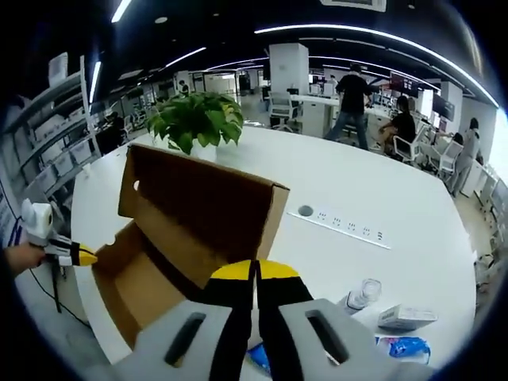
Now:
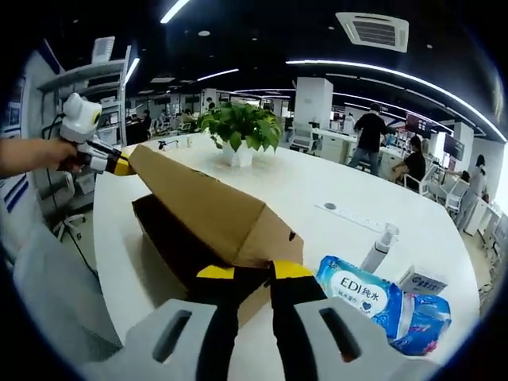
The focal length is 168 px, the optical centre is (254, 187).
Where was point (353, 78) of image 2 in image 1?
[329, 40]
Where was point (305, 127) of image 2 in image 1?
[283, 95]
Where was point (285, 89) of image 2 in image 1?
[258, 58]
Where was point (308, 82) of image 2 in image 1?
[281, 48]
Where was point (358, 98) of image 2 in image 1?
[336, 59]
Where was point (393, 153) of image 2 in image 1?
[379, 114]
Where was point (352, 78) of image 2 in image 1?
[328, 40]
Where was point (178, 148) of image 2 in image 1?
hidden
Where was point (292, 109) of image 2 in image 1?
[268, 78]
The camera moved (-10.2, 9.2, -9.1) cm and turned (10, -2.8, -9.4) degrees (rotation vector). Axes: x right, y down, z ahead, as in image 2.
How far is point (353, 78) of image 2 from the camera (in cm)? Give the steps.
Match in image 1: (329, 40)
Lens distortion: too large to triangulate
Depth ≈ 369.8 cm
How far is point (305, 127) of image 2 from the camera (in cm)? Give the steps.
Match in image 1: (283, 95)
Lens distortion: too large to triangulate
Depth ≈ 311.5 cm
